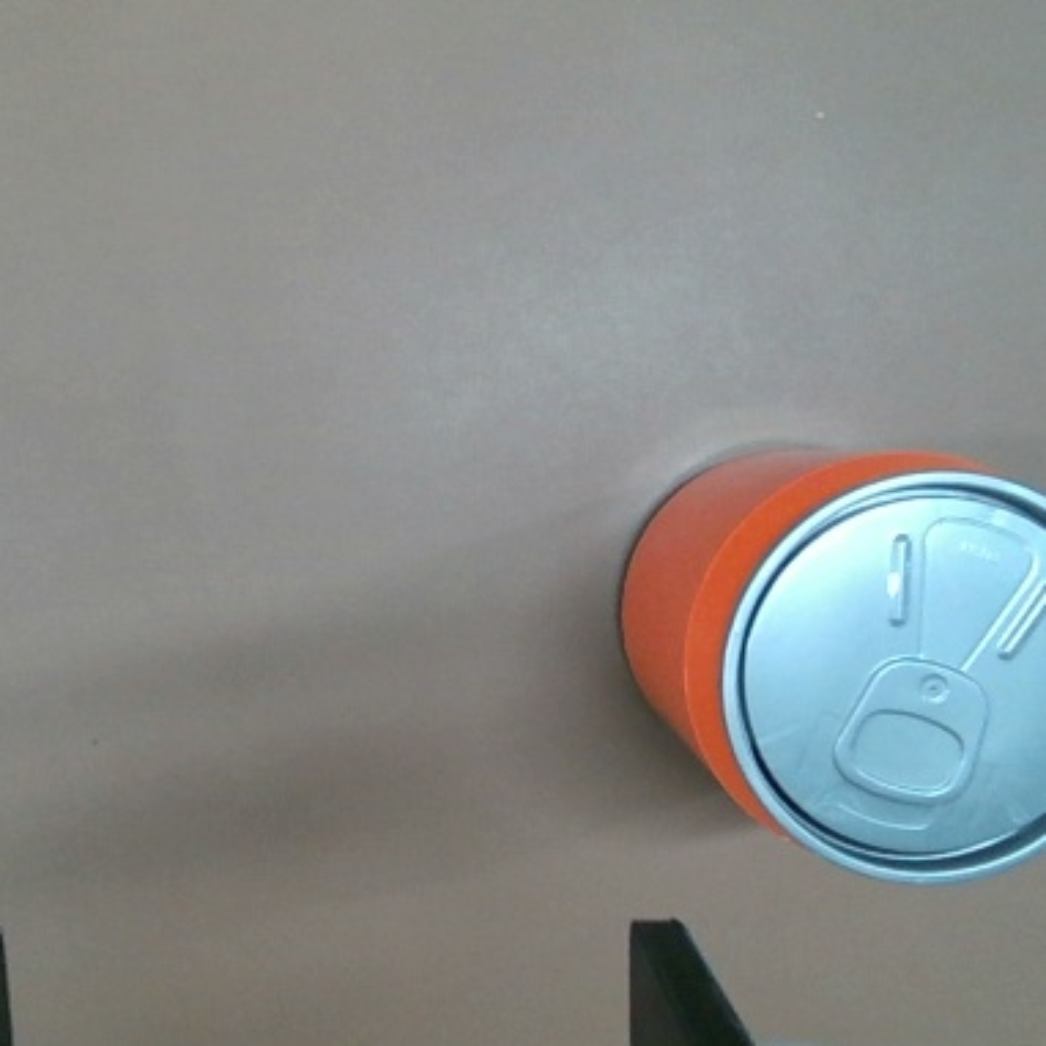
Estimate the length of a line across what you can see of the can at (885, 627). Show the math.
Real span ≈ 17.2 cm
Opposite edges: (880, 877), (890, 452)
Span in the image = √((890 - 880)² + (877 - 452)²) = 425 px
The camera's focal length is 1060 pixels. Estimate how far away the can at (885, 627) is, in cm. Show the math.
Depth = focal length × real span / span in the image = 1060 × 17.2 / 425 = 42.9 cm
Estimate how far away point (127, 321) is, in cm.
61.7
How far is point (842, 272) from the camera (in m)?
0.589
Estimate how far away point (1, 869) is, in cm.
65.9
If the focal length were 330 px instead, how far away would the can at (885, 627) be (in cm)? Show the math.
Depth = focal length × real span / span in the image = 330 × 17.2 / 425 = 13.4 cm
